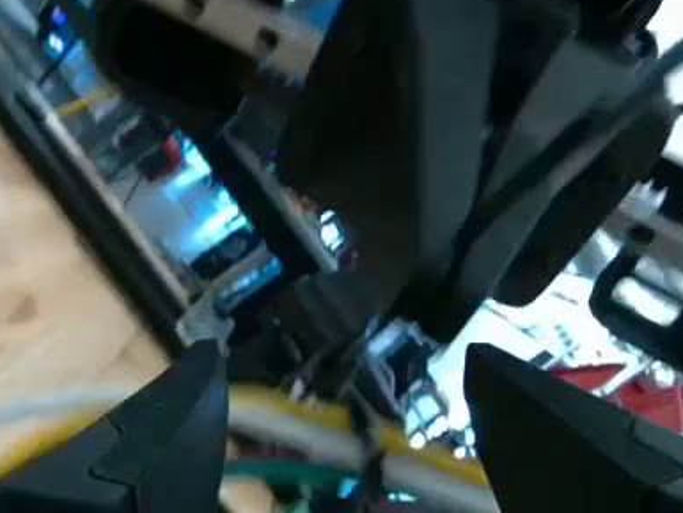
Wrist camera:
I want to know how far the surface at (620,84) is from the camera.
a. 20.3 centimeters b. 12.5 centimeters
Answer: b
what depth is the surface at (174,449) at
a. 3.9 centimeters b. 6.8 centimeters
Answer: b
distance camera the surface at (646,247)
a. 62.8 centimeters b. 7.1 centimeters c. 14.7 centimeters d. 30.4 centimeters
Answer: c
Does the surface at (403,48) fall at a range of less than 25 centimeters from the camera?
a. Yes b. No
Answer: a
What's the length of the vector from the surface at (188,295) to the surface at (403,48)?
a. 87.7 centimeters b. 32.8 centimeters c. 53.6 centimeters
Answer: c
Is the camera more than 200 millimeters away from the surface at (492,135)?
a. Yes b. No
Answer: b
